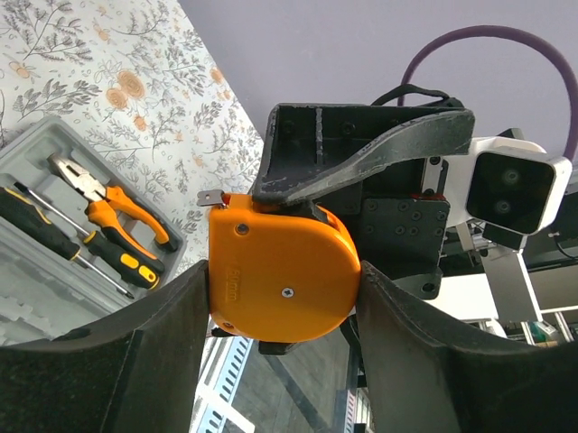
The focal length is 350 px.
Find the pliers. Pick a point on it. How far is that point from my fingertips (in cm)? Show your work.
Where the fingertips would meet: at (282, 264), depth ≈ 14.9 cm
Pliers: at (107, 200), depth ≈ 36.3 cm
Forward = object depth − fingertip depth = 36.3 − 14.9 = 21.4 cm
Right of the fingertips ≈ -18.8 cm
Down from the fingertips ≈ -4.0 cm
Total distance = √(forward² + right² + down²) = √(21.4² + (-18.8)² + (-4.0)²) = 28.8 cm
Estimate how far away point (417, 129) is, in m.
0.162
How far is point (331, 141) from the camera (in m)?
0.177
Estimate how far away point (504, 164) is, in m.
0.194
